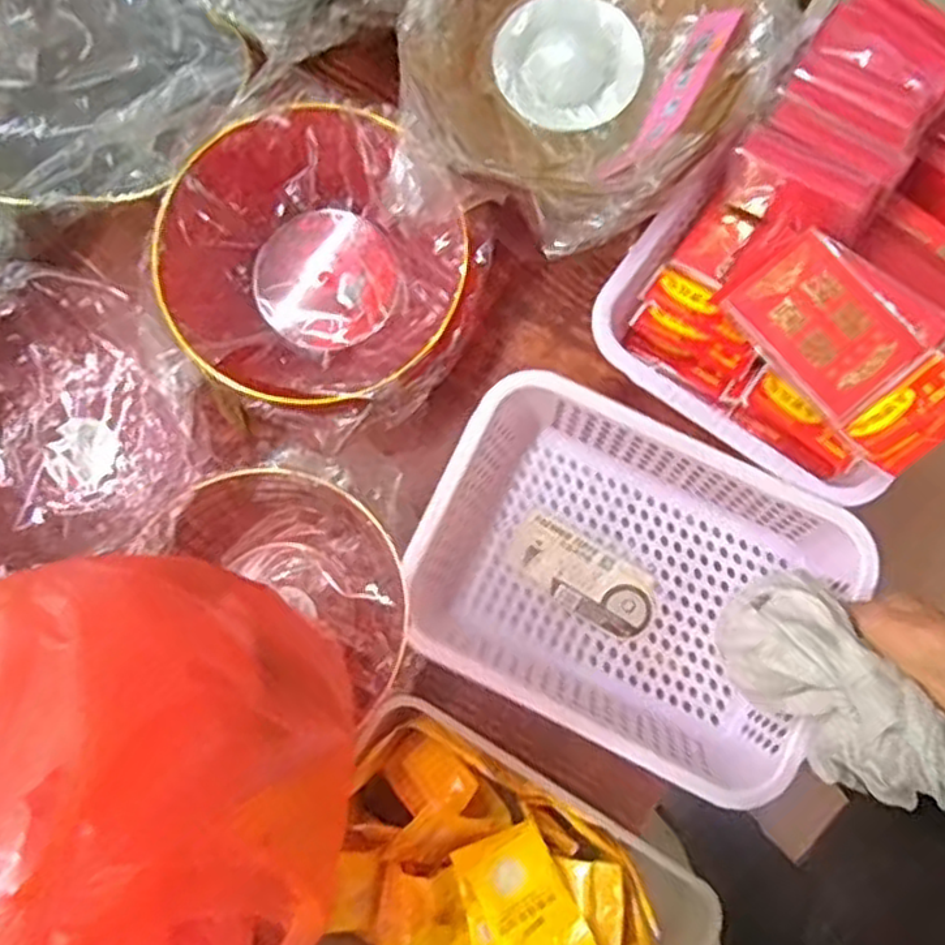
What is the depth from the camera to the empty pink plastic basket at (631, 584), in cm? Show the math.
Edge pixels: (404, 550), (805, 742)
Actual size across the line of sight ≈ 33.6 cm
Size in the image = √((805 - 404)² + (742 - 550)²) = 445 px
Focal length ≈ 850 px
Distance from the camera = focal length × actual size / size in the image = 850 × 33.6 / 445 = 64.2 cm
